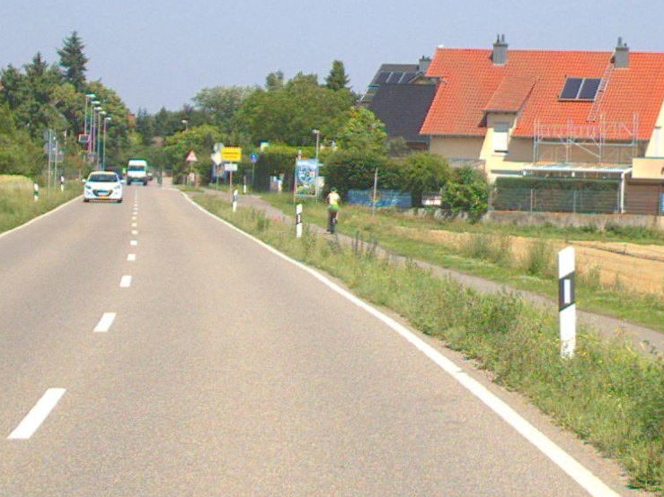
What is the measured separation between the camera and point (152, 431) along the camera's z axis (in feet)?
59.9

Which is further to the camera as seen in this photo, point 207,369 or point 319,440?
point 207,369

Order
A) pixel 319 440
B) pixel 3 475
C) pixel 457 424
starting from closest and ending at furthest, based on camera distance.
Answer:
1. pixel 3 475
2. pixel 319 440
3. pixel 457 424

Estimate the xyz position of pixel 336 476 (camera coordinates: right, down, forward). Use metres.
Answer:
(0.02, 1.16, 15.73)

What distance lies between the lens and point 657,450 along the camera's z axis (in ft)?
55.4

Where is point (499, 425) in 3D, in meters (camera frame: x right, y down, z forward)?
(1.04, 1.10, 19.17)

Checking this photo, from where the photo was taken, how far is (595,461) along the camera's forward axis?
16.8 meters

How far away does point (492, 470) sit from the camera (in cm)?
1611

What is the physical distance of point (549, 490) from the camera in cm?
1534

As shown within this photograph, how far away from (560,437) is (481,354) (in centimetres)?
838

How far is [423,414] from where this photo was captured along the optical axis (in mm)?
19876

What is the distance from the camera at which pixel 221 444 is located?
1754 cm

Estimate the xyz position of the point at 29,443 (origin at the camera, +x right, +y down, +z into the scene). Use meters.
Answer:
(-1.69, 1.09, 17.25)

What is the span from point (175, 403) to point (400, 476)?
4.95m

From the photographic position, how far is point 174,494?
578 inches

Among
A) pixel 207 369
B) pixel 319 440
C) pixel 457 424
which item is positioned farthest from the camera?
pixel 207 369

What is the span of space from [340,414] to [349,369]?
446cm

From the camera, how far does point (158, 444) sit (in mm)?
17531

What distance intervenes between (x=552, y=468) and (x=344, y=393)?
5370 mm

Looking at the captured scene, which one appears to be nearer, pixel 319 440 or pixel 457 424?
pixel 319 440

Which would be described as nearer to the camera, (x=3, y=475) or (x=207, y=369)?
(x=3, y=475)

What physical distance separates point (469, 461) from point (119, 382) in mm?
6068

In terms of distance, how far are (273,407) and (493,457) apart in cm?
329
